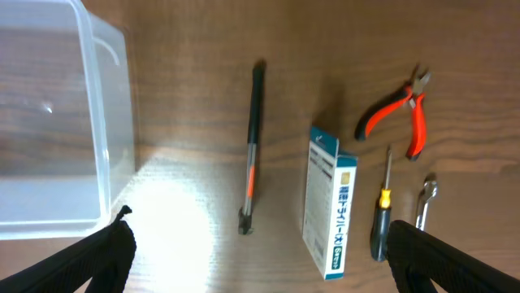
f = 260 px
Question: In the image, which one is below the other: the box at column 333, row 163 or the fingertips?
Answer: The fingertips appear below the box at column 333, row 163 in the image.

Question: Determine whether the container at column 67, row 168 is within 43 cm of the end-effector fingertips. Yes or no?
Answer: yes

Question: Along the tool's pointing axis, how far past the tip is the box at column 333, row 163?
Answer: That'd be 14.3 cm.

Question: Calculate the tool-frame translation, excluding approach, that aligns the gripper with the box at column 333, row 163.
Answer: The sideways and vertical offset from the gripper's axis to the box at column 333, row 163 is 6.9 cm to the right and 4.6 cm down.

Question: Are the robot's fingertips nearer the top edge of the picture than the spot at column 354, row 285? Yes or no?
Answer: Yes.

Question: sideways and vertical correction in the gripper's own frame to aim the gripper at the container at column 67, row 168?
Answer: The sideways and vertical offset from the gripper's axis to the container at column 67, row 168 is 21.8 cm to the left and 7.6 cm down.

